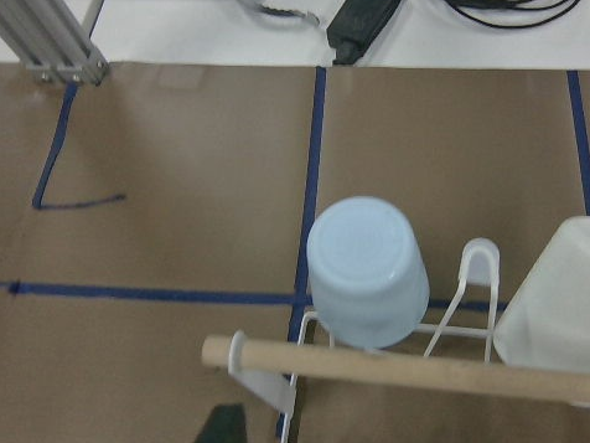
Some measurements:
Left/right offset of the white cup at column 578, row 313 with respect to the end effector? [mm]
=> Right: 95 millimeters.
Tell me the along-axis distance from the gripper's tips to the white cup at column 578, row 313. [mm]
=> About 145 millimeters.
